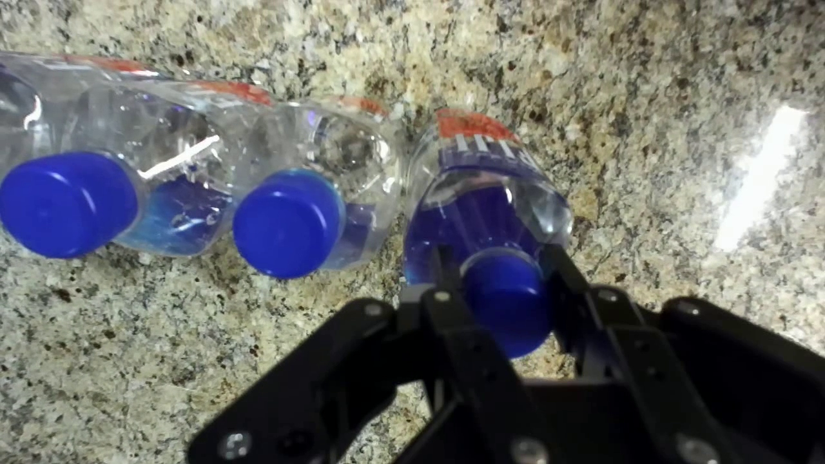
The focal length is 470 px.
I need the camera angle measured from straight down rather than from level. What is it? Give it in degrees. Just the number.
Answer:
18
